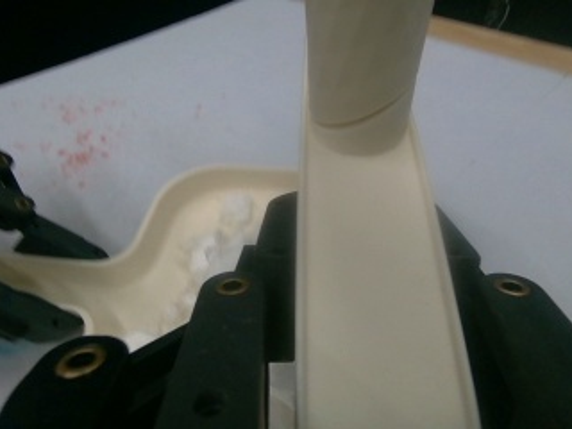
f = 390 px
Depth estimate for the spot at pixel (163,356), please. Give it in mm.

The z-distance from the camera to the spot at pixel (163,356) is 70mm.

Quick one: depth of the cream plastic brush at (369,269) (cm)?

Looking through the camera, the cream plastic brush at (369,269) is about 7.7cm away.

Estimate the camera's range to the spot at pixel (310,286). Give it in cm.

The depth of the spot at pixel (310,286) is 7.5cm.

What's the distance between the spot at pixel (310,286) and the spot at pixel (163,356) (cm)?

The distance of the spot at pixel (310,286) from the spot at pixel (163,356) is about 2.9cm.

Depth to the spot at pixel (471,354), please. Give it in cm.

The spot at pixel (471,354) is at a depth of 6.7cm.

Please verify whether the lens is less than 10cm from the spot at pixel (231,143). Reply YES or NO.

NO

